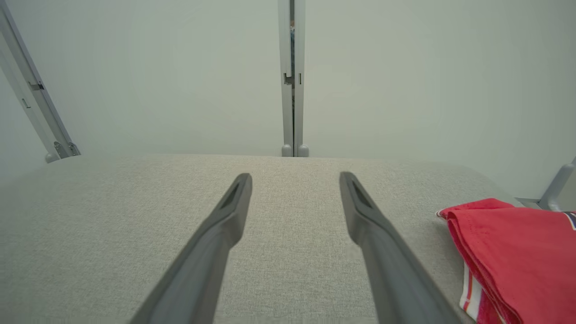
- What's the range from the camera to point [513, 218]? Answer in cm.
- 24.7 cm
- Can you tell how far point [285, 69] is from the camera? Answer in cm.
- 74.0 cm
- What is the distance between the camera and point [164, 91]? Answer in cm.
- 81.6 cm
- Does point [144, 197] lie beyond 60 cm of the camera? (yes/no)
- No
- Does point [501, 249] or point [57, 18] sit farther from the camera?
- Point [57, 18]
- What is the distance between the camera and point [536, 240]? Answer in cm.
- 22.3 cm
